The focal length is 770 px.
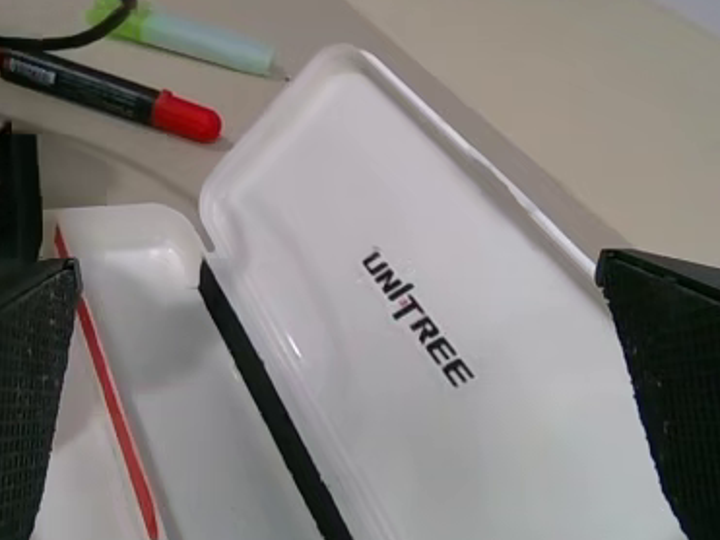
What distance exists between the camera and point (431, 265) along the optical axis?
0.762 feet

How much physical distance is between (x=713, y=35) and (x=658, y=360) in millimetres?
833

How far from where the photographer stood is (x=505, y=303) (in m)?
0.217

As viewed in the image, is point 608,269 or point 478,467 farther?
point 478,467

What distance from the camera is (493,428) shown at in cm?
20.9

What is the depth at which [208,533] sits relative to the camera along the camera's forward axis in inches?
8.81

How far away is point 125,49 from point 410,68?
20.1 cm

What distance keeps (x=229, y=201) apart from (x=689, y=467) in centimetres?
22.2

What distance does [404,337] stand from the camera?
0.231 metres

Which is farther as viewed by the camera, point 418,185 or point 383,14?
point 383,14

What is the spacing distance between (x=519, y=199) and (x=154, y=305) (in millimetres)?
143

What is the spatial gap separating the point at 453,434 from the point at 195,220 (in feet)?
0.538

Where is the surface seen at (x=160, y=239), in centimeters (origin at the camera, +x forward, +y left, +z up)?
(29.9, 8.0, 1.2)

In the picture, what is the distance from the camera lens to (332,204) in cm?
25.9

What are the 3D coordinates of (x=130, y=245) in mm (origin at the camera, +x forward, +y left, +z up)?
(291, 89, 9)

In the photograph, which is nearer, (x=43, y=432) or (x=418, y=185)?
(x=43, y=432)

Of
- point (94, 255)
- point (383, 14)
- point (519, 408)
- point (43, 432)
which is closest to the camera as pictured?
point (43, 432)

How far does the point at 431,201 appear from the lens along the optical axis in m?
0.238

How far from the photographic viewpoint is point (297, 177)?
271 millimetres

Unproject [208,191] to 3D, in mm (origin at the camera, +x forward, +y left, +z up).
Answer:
(292, 59, 30)

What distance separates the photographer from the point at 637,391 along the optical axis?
0.100 meters

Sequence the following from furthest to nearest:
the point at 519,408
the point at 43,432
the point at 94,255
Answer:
the point at 94,255 → the point at 519,408 → the point at 43,432

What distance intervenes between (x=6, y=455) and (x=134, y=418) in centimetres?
17.6
